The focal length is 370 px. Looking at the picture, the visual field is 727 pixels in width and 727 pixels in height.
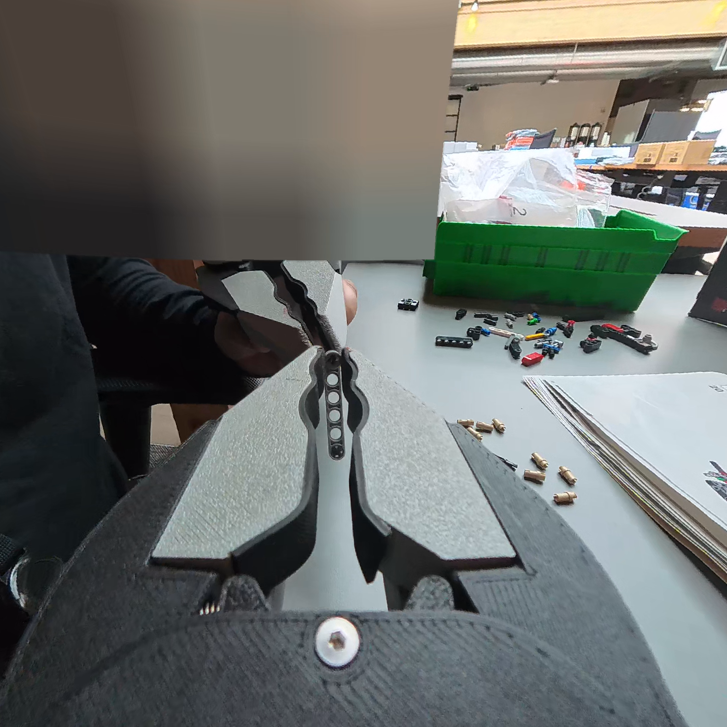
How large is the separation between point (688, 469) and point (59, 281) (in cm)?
43.7

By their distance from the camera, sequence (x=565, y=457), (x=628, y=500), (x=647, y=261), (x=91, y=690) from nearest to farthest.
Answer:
1. (x=91, y=690)
2. (x=628, y=500)
3. (x=565, y=457)
4. (x=647, y=261)

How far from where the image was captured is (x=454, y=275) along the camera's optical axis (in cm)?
55.0

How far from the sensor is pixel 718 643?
6.51 inches

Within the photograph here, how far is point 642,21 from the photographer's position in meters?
5.633

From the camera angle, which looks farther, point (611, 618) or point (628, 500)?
point (628, 500)

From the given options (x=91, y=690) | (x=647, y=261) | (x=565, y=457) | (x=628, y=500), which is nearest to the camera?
(x=91, y=690)

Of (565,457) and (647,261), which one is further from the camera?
(647,261)

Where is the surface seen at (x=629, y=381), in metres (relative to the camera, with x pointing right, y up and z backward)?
(0.241, -0.019, -0.363)

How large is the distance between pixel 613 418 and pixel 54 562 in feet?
1.252

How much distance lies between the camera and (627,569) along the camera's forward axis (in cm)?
19.4

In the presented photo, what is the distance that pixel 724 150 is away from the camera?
107.80 inches

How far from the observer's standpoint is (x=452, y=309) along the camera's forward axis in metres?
0.524

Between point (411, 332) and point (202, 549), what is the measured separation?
1.323 ft

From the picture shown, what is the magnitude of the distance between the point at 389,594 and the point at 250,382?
0.753 ft

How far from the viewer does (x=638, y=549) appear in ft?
0.673

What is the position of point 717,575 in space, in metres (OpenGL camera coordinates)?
(0.171, -0.104, -0.189)

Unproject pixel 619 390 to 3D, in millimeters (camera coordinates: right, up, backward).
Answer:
(224, -26, -349)

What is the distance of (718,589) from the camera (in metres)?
0.188

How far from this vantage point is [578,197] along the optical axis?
650 millimetres

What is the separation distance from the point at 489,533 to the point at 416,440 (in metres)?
0.027

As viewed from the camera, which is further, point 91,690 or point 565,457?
point 565,457

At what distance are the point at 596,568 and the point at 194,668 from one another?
0.064 metres
